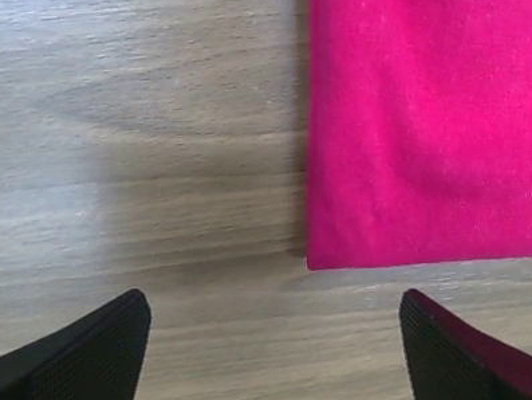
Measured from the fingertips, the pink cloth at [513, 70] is 10.5 centimeters away.
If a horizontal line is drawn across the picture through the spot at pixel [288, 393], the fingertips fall above it.
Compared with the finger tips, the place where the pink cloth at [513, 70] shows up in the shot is higher.
